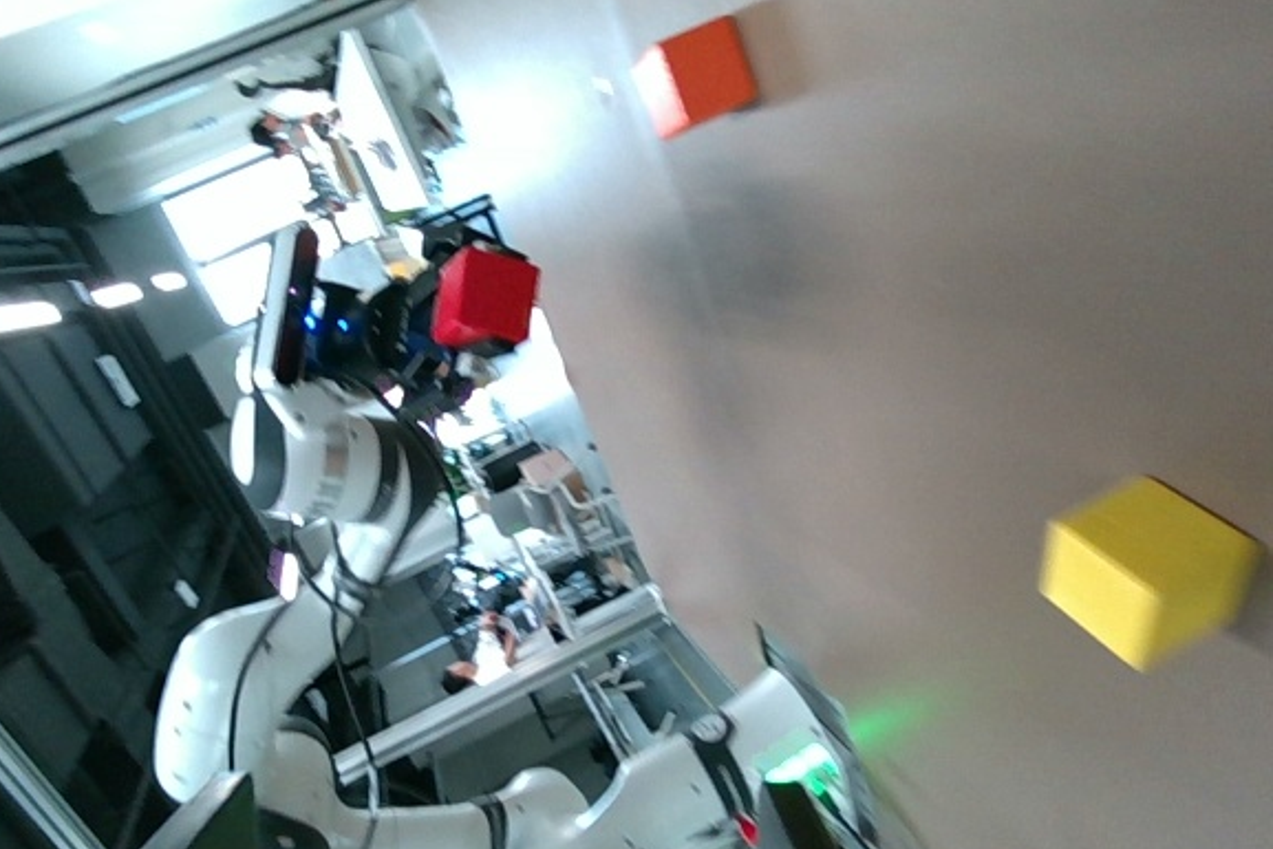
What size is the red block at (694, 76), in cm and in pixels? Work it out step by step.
True size ≈ 6.8 cm
Edge pixels: (642, 98), (746, 56)
Apparent size = √((746 − 642)² + (98 − 56)²) = 112 px
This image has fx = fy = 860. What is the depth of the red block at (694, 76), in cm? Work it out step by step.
Depth = focal length × true size ÷ apparent size = 860 × 6.8 ÷ 112 = 52.2 cm
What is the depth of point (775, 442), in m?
0.73
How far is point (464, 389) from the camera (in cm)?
63.6
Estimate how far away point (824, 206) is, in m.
0.50
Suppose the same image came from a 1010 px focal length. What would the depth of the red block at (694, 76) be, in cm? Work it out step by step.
Depth = focal length × true size ÷ apparent size = 1010 × 6.8 ÷ 112 = 61.3 cm
